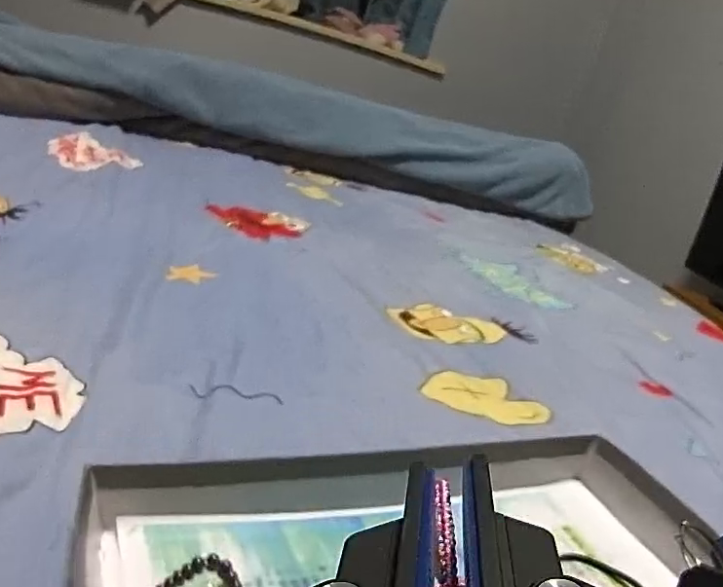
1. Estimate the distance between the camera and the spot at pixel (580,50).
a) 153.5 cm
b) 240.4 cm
b
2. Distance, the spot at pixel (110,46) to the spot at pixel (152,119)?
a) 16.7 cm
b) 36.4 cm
a
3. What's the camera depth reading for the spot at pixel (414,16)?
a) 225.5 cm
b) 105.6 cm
a
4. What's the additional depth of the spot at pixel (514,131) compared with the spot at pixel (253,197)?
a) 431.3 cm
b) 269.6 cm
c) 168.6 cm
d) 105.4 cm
c
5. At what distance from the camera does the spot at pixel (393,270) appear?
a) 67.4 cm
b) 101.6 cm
a
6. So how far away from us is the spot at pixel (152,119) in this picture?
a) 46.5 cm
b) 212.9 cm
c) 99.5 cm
c
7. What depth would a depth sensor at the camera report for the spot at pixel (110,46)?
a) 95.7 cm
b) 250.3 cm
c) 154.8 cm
a
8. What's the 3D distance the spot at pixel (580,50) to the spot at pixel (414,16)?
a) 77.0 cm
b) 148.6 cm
a
